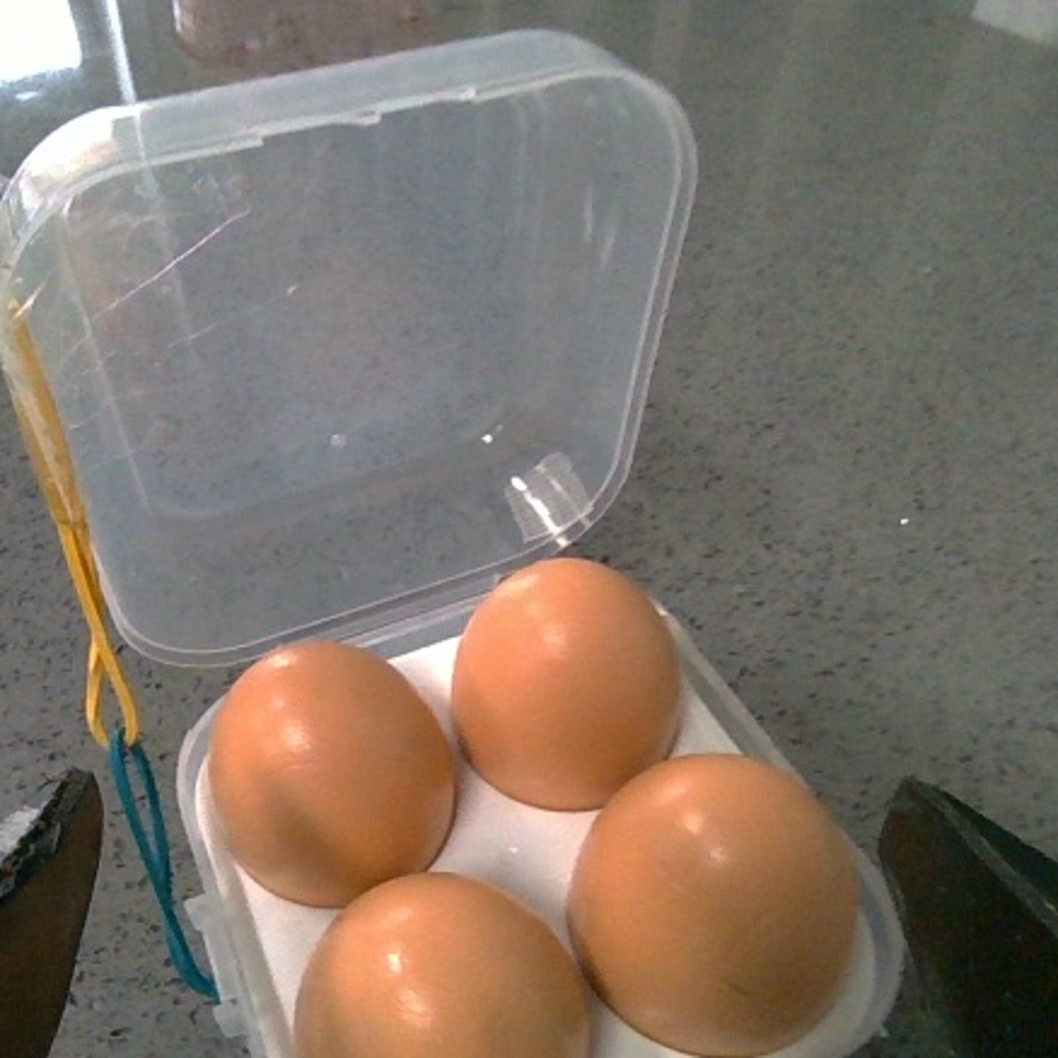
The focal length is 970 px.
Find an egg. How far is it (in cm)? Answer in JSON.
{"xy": [443, 1003], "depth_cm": 12.2}
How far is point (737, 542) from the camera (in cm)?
26.8
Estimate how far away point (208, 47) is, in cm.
57.1
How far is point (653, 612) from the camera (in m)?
0.174
